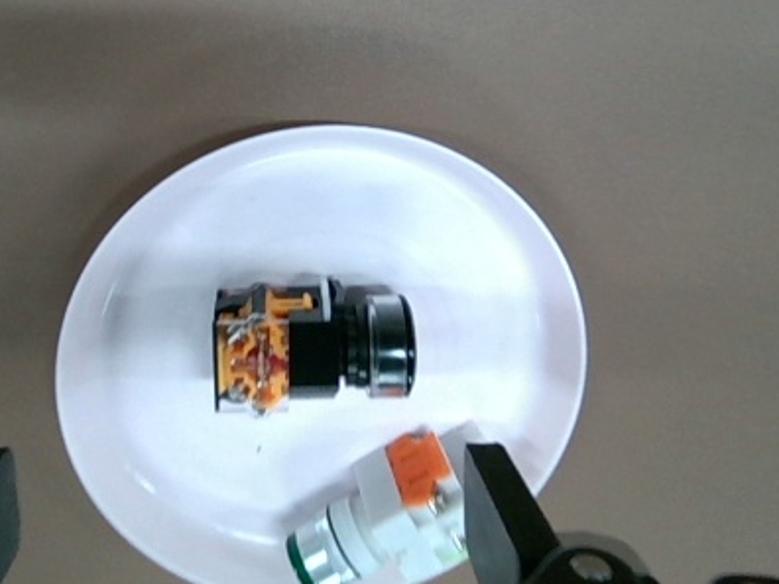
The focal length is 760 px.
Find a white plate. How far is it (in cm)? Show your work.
Position in the image: (203, 488)
Opposite edges: (104, 516), (526, 207)
Size in the image = √((526 - 104)² + (516 - 207)²) = 523 px
True size ≈ 18.5 cm
Depth = focal length · true size / size in the image = 760 · 18.5 / 523 = 26.9 cm
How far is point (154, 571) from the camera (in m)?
0.30
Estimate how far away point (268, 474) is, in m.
0.29
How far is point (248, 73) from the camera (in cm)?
25.3
